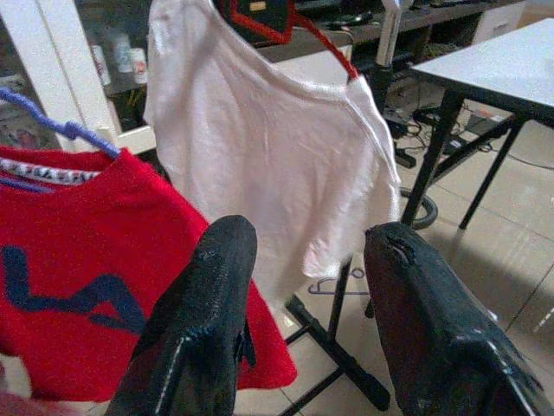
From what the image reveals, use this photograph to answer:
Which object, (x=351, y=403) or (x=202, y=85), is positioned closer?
(x=202, y=85)

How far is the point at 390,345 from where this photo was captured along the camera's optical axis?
0.079 metres

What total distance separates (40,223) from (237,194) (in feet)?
0.768

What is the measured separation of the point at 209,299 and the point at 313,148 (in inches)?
12.98

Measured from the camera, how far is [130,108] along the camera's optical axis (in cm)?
96.9

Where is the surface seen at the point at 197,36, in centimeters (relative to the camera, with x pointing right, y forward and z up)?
(-8.7, 36.6, 17.9)

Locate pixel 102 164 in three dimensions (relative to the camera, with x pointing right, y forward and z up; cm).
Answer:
(-11.9, 23.4, 3.0)

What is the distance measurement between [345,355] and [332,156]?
0.751m

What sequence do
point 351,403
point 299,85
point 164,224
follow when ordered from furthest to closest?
point 351,403, point 299,85, point 164,224

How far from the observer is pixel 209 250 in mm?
77

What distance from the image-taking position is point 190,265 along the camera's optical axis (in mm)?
74

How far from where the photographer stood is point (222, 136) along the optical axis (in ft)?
1.398

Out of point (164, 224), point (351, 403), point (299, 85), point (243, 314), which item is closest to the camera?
point (243, 314)

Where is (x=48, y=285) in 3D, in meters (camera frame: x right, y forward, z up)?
(-0.217, 0.328, -0.072)

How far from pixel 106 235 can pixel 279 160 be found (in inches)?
8.16

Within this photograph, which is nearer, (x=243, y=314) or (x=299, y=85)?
(x=243, y=314)

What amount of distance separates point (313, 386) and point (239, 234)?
960 mm

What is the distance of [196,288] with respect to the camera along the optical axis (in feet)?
0.218

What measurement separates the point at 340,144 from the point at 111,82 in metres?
0.771

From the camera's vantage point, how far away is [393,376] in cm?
7.7

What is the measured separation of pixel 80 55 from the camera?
78.3 cm

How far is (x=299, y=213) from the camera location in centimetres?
43.6

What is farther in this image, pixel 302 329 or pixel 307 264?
pixel 302 329
